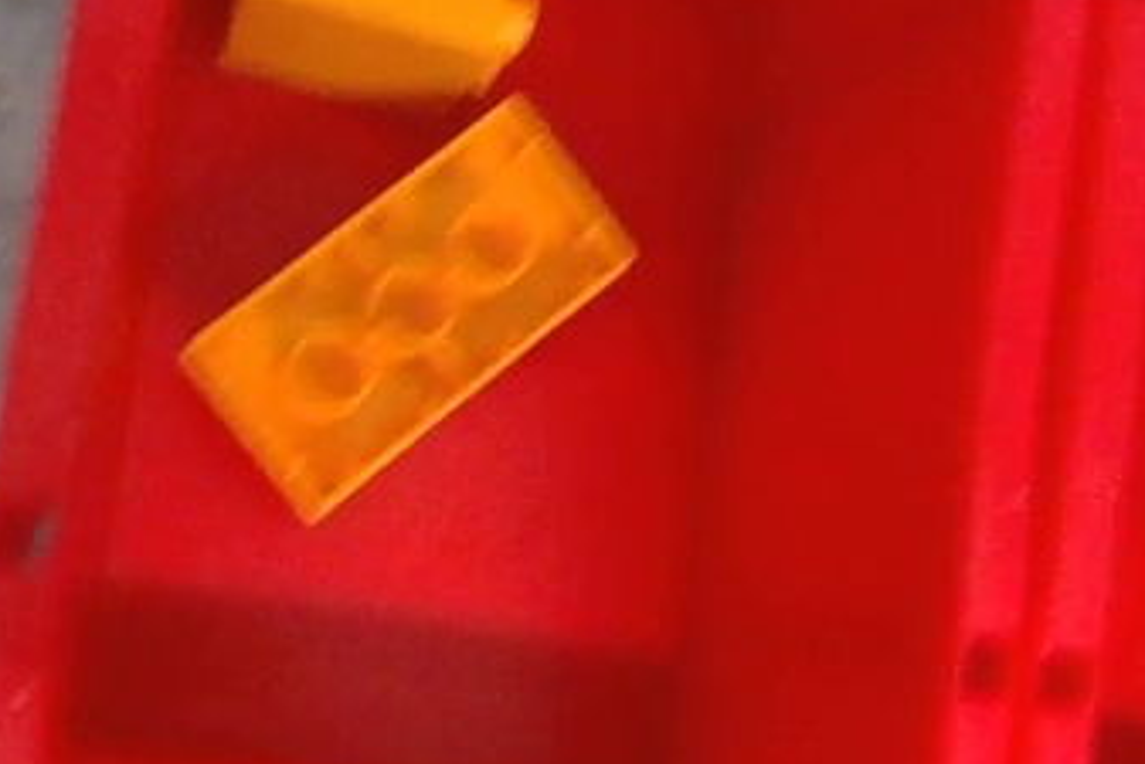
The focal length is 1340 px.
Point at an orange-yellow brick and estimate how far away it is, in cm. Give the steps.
Location: (463, 266)
Opposite edges: (243, 438), (581, 176)
Apparent size = √((581 - 243)² + (438 - 176)²) = 428 px
Physical size ≈ 6.4 cm
Distance = focal length · physical size / apparent size = 1340 · 6.4 / 428 = 20.0 cm
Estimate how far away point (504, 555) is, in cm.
22.4
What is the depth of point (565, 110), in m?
0.228
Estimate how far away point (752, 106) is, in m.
0.231
